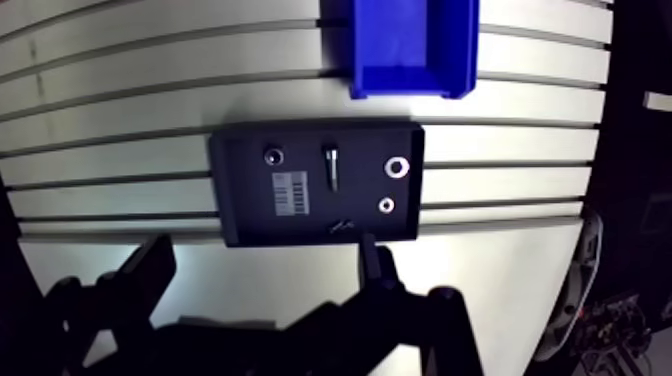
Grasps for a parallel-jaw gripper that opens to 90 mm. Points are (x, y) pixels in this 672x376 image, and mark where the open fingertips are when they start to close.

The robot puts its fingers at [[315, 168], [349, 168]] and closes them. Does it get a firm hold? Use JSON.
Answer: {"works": true}

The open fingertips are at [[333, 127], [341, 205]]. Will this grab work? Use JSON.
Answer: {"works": false, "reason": "blocked"}

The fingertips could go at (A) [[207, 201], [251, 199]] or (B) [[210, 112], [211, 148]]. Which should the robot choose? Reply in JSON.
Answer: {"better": "A", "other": "finger_hits_object"}

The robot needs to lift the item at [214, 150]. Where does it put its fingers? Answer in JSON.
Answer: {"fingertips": [[299, 139], [302, 112]]}

